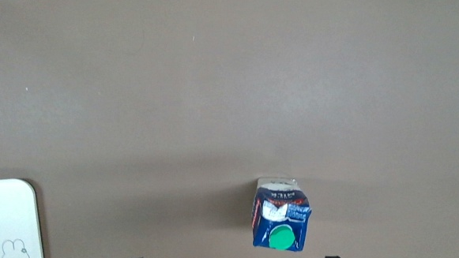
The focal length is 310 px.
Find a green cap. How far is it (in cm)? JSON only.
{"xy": [281, 240], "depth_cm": 39.8}
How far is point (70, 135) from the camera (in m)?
0.577
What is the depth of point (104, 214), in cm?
59.3
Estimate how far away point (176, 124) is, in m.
0.577
